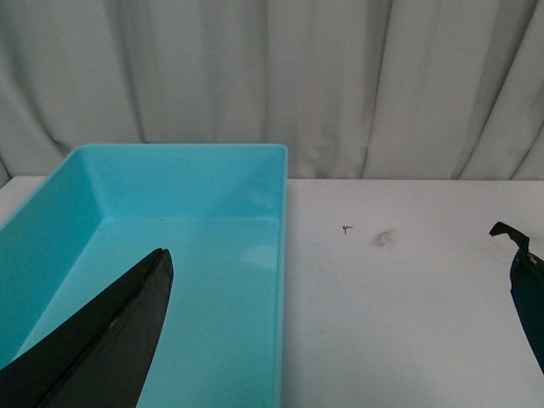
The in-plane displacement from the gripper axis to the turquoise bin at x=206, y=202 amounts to 12 centimeters left and 23 centimeters down.
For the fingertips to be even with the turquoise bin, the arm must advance 34 centimeters.
